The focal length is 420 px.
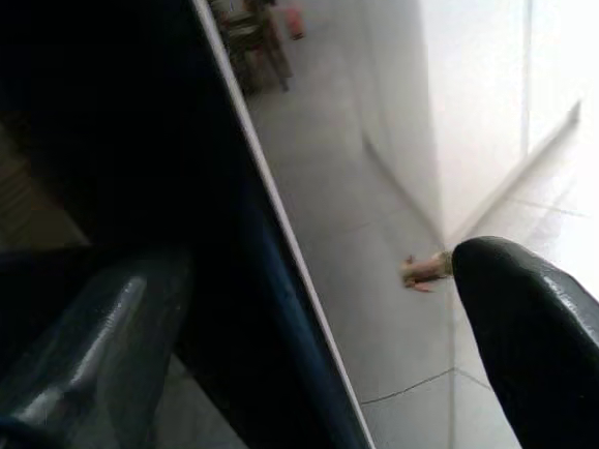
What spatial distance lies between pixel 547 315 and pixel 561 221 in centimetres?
108.9

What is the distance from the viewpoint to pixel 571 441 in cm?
6.3

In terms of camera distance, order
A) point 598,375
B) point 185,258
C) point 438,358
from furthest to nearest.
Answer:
point 438,358, point 185,258, point 598,375

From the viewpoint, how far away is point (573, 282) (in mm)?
73

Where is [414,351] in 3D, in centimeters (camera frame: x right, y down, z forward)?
(23.6, 26.0, 86.2)

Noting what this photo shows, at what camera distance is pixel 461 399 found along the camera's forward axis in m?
0.785

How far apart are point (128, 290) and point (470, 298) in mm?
71

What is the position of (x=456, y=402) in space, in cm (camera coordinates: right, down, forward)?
(29.4, 33.3, 78.4)

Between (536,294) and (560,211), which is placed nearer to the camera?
(536,294)

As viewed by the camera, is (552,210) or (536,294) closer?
(536,294)

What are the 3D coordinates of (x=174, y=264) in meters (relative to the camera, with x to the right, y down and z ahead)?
(-0.025, 0.008, 0.084)

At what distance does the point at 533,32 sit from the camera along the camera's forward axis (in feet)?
3.191

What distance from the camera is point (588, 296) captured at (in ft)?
0.229

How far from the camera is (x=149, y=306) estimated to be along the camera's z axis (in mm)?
72

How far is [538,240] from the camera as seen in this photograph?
0.969 m

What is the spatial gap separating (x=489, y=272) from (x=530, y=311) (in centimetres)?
1.5

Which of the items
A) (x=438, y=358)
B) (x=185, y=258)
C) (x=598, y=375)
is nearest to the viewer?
(x=598, y=375)

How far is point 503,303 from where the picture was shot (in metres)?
0.079

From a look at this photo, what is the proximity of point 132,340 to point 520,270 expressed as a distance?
69 millimetres

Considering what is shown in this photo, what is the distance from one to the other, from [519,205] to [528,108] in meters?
0.248

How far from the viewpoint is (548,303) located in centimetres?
6.9

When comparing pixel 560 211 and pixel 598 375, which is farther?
pixel 560 211

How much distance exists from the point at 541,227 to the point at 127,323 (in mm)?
1108
